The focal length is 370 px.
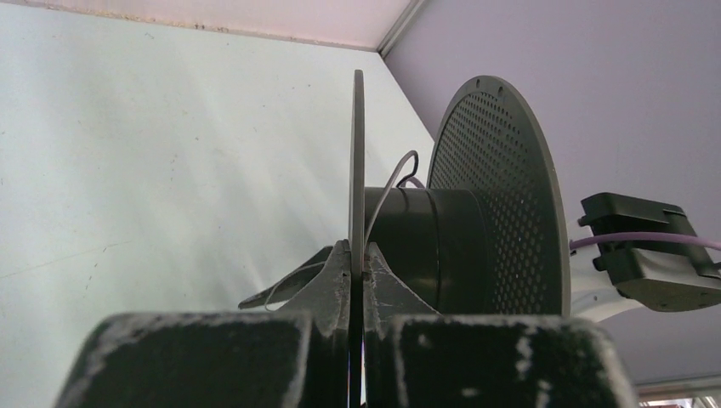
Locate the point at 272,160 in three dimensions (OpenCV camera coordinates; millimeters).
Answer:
(-154, -75, 622)

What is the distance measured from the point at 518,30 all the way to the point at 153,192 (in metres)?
0.785

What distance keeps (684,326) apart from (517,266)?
797mm

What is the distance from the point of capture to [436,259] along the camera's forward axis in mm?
171

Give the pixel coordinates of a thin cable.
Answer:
[390, 183]

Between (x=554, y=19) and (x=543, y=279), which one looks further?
(x=554, y=19)

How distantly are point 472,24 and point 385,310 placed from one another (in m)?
0.942

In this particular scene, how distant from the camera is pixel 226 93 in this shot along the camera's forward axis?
0.642 meters

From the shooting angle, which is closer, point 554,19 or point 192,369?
point 192,369

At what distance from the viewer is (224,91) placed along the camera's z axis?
0.641 m

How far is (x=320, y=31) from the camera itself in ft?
2.860

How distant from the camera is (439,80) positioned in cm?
95.7

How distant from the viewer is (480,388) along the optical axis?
3.0 centimetres

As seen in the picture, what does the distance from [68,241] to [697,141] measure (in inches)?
37.27

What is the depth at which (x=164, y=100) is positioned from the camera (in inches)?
22.22

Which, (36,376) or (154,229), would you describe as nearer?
(36,376)

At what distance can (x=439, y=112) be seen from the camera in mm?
974

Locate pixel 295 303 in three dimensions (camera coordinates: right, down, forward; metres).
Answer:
(-0.016, 0.023, 0.086)
